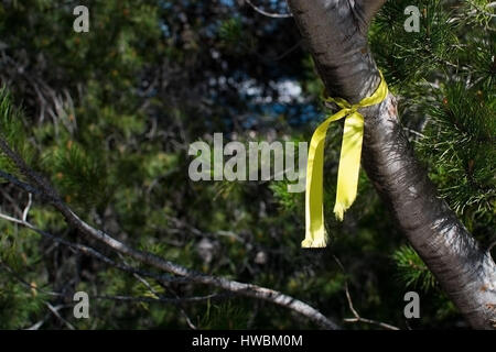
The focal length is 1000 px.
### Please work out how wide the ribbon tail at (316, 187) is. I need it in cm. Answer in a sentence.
The width across the ribbon tail at (316, 187) works out to 2.2cm.

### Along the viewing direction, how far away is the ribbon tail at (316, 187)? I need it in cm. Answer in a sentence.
From where the picture was taken, the ribbon tail at (316, 187) is about 141.3cm away.

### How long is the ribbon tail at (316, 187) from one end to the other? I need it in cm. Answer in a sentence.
The length of the ribbon tail at (316, 187) is about 18.0cm.

